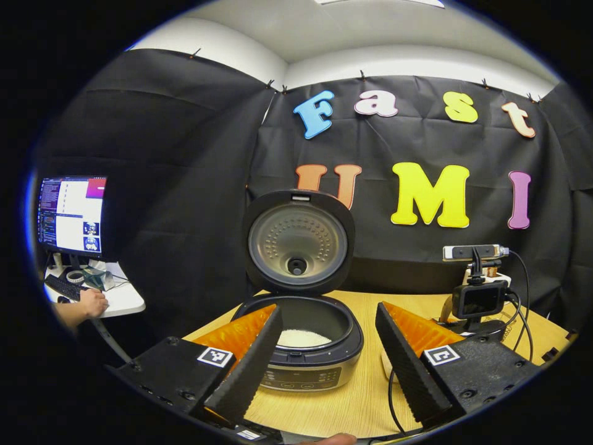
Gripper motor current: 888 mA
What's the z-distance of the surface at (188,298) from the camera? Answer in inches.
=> 30.9 inches
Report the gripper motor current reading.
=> The gripper motor current is 888 mA.
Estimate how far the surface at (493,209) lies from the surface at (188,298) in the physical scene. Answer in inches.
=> 55.6 inches
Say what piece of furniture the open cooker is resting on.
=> On a light wooden table
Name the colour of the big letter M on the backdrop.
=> The letter M is yellow.
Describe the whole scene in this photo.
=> A fisheye view shows two dark gripper jaws with orange inner parts reaching toward an open rice cooker on a light wooden table. Black cloth hangs behind it, with colourful letters spelling "Fast UMI", and a camera device stands on the right. On the left, a person's hand rests on a white desk near a lit monitor.
